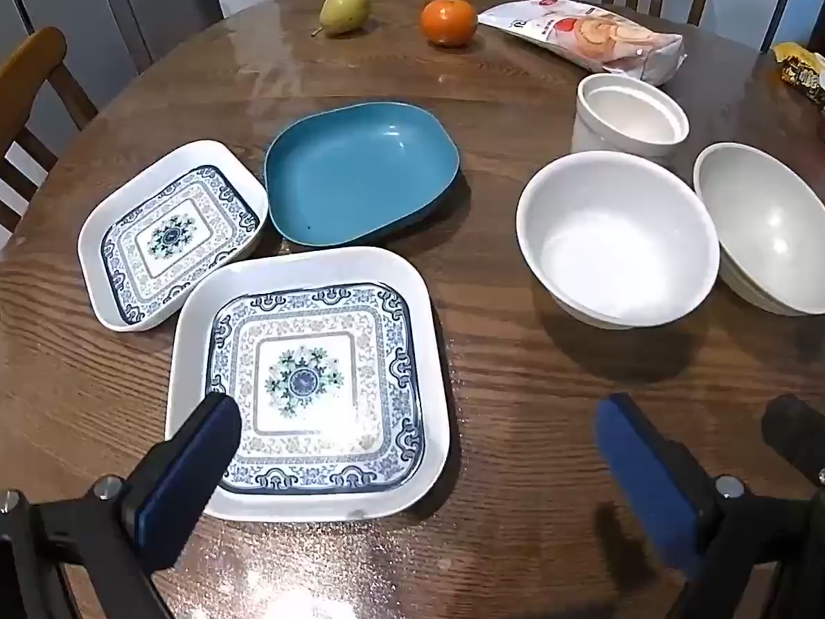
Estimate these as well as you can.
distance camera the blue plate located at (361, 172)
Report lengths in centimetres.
30.1 cm
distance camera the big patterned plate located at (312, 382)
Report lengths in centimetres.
21.6 cm
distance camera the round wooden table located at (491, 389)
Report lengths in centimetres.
21.6 cm
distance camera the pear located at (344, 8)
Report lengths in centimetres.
40.7 cm
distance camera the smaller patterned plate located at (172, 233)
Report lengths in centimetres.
27.6 cm
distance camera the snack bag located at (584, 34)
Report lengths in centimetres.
35.4 cm
